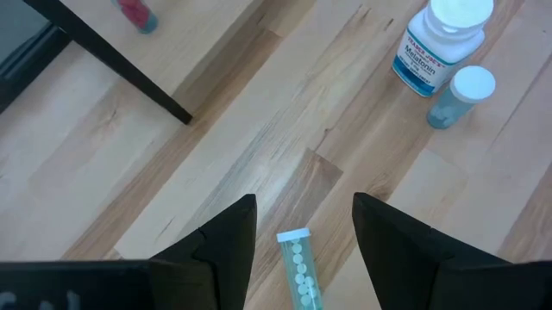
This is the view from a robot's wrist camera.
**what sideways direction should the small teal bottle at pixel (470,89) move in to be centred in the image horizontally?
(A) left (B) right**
(A) left

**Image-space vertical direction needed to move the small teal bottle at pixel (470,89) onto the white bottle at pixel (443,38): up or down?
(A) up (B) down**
(A) up

